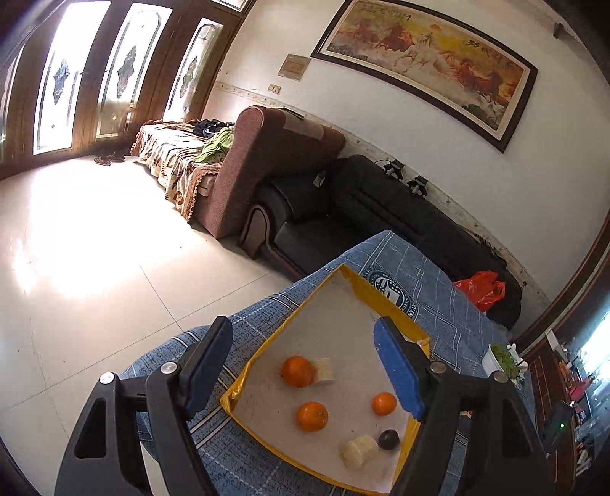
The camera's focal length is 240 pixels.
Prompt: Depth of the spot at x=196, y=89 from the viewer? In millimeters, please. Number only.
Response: 2214

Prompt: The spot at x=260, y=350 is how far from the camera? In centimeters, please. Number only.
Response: 23.1

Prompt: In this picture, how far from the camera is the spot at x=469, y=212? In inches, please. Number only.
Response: 58.1

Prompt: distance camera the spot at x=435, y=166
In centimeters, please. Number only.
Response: 152.4

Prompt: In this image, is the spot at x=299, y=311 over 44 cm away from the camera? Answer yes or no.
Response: no

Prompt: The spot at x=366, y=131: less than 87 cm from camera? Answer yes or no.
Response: no

